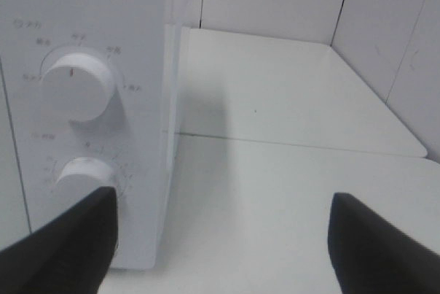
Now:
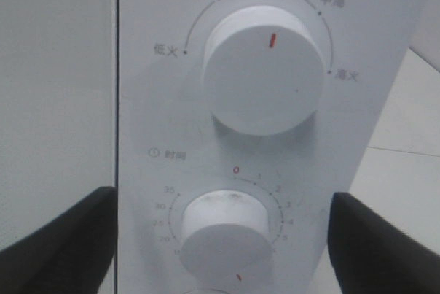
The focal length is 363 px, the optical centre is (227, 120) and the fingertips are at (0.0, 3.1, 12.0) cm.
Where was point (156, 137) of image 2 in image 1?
[34, 126]
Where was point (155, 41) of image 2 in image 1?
[23, 73]
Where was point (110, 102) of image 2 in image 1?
[4, 107]
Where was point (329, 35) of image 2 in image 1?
[117, 67]
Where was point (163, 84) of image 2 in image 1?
[32, 95]
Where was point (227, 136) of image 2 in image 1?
[75, 125]
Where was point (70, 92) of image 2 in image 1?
out of view
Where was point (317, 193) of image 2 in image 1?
[141, 158]
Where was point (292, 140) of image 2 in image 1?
[116, 126]
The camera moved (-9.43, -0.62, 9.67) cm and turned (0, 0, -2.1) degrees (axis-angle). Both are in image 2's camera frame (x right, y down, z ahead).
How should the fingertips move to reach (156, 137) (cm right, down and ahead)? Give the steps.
In image 1: (34, 126)
Lens distortion: small
Without the rotation = (34, 126) rotated by (0, 0, 2.1) degrees = (34, 119)
Parallax in x = 34 − 156 = -122 px
Pixels from centre = 34 − 227 = -193 px
Depth = (focal length × move right − pixels from centre × move ahead) / parallax = (363 × (-9.43) − (-193) × 9.67) / (-122) = (-3423.09 − (-1866.31)) / (-122) = -1556.78 / (-122) = 12.8 cm
Right of the camera = (x − centre x) × depth / focal length = (156 − 227) × 12.8 / 363 = -2.5 cm
Down from the camera = (y − centre y) × depth / focal length = (137 − 120) × 12.8 / 363 = 0.6 cm
From the fingertips = (right, down, depth) − fingertips = (-2.5, 0.6, 12.8) − (0.0, 3.1, 12.0) = (-2.5, -2.5, 0.8) cm
Is that point where the fingertips would close? no
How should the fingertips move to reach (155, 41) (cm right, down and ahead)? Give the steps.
In image 1: (23, 73)
Lens distortion: small
Without the rotation = (23, 73) rotated by (0, 0, 2.1) degrees = (25, 66)
Parallax in x = 25 − 155 = -130 px
Pixels from centre = 25 − 227 = -202 px
Depth = (focal length × move right − pixels from centre × move ahead) / parallax = (363 × (-9.43) − (-202) × 9.67) / (-130) = (-3423.09 − (-1953.34)) / (-130) = -1469.75 / (-130) = 11.3 cm
Right of the camera = (x − centre x) × depth / focal length = (155 − 227) × 11.3 / 363 = -2.2 cm
Down from the camera = (y − centre y) × depth / focal length = (41 − 120) × 11.3 / 363 = -2.5 cm
From the fingertips = (right, down, depth) − fingertips = (-2.2, -2.5, 11.3) − (0.0, 3.1, 12.0) = (-2.2, -5.6, -0.7) cm
Is that point where the fingertips would close? no
